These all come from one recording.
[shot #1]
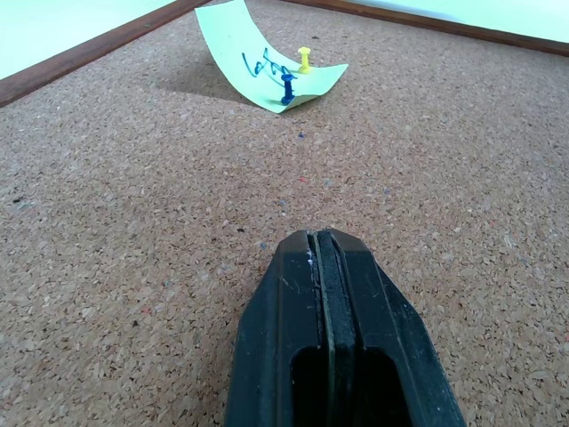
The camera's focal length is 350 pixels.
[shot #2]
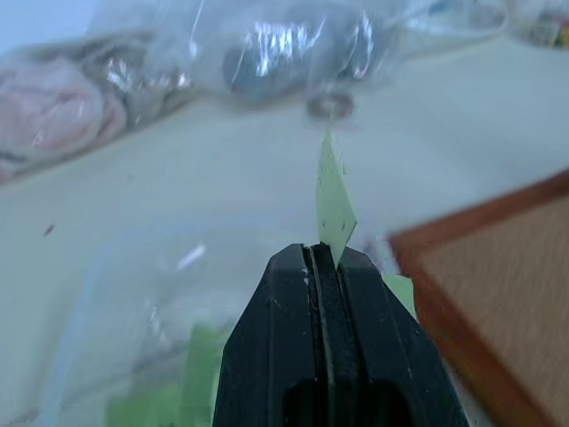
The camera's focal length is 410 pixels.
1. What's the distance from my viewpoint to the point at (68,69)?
36.1 centimeters.
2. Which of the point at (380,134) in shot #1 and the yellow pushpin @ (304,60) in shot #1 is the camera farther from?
The yellow pushpin @ (304,60) in shot #1.
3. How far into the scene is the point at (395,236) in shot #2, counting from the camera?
27.4 centimeters.
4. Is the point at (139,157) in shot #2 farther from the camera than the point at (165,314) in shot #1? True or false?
True.
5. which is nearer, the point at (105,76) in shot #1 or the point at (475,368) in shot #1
The point at (475,368) in shot #1.
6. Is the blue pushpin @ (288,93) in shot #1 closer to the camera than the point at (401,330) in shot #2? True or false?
False.
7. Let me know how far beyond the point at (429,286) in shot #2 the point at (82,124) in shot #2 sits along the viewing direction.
8.5 centimeters.
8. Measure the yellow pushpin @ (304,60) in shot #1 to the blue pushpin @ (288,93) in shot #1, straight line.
3.3 centimeters.
